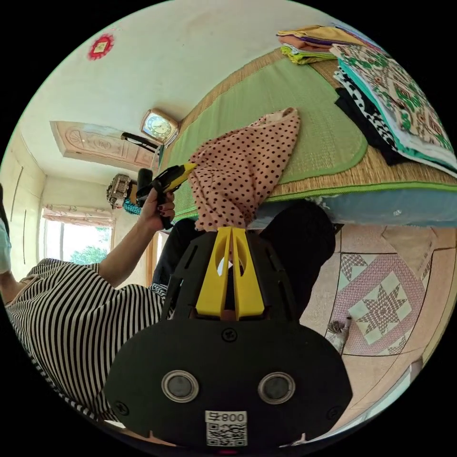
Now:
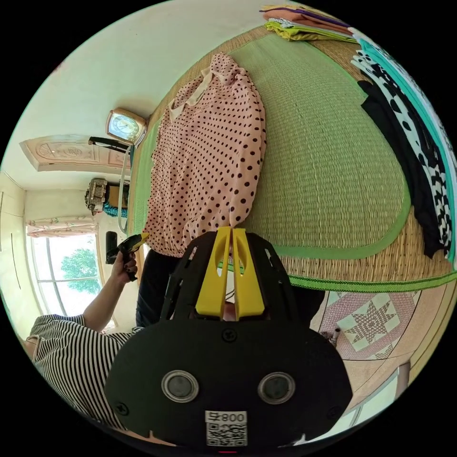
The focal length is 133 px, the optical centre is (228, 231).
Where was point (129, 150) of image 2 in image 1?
[158, 149]
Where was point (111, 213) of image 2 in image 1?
[130, 211]
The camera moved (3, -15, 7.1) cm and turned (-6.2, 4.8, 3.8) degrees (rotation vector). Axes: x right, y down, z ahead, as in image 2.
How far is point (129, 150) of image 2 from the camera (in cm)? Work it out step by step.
Same point in image 1: (158, 149)
Lens distortion: too large to triangulate
Depth by eye ~ 77.9 cm
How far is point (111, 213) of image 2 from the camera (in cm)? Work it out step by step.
Same point in image 1: (130, 211)
Lens distortion: too large to triangulate
Depth by eye ~ 167.7 cm
